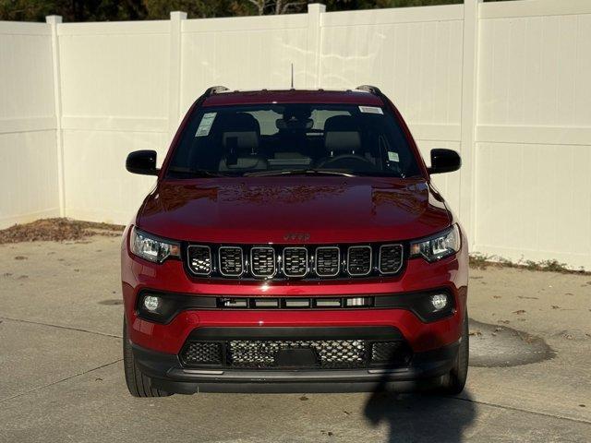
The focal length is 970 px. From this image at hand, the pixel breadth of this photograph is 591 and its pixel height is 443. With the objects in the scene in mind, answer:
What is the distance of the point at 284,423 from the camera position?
5.27 metres

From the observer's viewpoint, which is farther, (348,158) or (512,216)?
(512,216)

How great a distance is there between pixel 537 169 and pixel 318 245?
528cm

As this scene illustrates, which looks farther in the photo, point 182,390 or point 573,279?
point 573,279

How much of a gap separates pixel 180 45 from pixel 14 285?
4.00 meters

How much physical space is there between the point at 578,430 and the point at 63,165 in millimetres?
9214

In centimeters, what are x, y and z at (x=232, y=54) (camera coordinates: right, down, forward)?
(-74, -195, 1138)

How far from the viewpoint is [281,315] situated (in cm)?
470

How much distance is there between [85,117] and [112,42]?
106cm

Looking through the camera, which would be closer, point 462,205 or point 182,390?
point 182,390

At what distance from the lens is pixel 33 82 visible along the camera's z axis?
12492 millimetres

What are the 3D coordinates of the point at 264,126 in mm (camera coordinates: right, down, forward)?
(-215, -659, 6781)

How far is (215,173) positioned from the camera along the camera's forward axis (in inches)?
237

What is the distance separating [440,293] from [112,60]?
8424 mm

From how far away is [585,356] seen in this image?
657 centimetres

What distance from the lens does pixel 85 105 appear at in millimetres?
12688

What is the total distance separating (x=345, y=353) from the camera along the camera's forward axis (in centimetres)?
478

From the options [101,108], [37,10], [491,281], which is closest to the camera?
[491,281]

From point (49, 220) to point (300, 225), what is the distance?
334 inches

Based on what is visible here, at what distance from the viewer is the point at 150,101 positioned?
12.1m

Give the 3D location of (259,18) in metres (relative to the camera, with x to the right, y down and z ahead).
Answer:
(-0.42, -2.32, 11.13)

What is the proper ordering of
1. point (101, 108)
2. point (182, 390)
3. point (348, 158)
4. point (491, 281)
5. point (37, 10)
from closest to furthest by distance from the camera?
point (182, 390) < point (348, 158) < point (491, 281) < point (101, 108) < point (37, 10)

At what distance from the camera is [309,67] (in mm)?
10891
